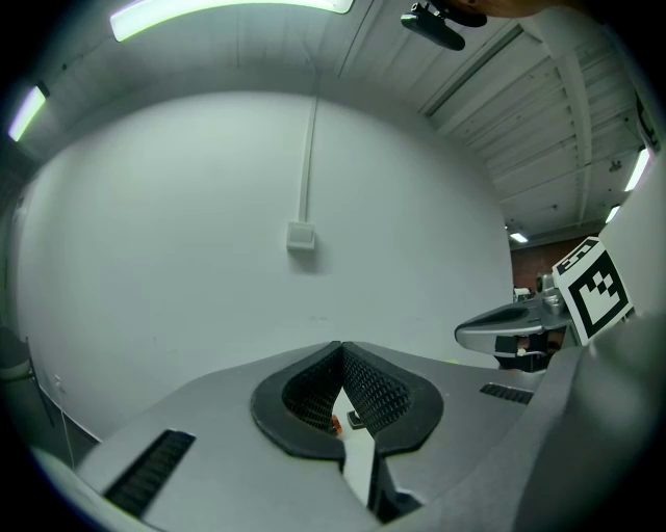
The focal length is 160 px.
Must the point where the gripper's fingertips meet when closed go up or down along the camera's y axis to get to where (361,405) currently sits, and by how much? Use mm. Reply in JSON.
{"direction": "down", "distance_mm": 33}

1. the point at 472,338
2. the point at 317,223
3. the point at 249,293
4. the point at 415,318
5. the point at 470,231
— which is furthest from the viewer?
the point at 470,231

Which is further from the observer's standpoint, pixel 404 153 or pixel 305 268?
pixel 404 153

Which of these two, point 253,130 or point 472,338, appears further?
point 253,130

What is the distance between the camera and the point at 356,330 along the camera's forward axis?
52.0cm

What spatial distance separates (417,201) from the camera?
677 millimetres

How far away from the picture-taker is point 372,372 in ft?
0.242

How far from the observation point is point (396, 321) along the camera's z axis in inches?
22.70

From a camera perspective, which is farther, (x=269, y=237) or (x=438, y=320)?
(x=438, y=320)

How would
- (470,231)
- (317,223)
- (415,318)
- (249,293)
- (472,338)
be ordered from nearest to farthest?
(472,338) → (249,293) → (317,223) → (415,318) → (470,231)

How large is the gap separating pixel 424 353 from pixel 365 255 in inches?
20.96

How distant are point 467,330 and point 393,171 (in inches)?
28.90

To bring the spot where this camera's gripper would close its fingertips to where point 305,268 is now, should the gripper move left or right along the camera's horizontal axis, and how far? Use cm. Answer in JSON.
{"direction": "left", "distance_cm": 10.5}

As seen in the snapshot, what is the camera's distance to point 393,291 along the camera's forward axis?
0.583 m

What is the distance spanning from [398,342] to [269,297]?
51.1cm

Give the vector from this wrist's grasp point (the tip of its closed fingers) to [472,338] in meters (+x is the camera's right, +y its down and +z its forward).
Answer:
(0.143, 0.026, 0.023)

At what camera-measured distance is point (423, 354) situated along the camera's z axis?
0.608m

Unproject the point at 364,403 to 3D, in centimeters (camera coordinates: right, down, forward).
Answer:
(1.7, 8.2, 7.5)

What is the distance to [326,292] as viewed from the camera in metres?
0.499

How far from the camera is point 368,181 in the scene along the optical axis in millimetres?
594

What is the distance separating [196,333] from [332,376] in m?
0.509

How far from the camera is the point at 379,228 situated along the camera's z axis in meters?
0.587

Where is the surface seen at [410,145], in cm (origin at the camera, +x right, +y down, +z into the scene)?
(42.5, -69.8, 72.2)

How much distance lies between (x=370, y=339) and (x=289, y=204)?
1.805 feet

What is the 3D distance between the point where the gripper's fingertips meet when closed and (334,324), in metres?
0.412

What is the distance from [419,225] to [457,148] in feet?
3.547

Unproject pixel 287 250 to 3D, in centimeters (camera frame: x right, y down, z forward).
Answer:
(-15.0, -5.0, 47.0)
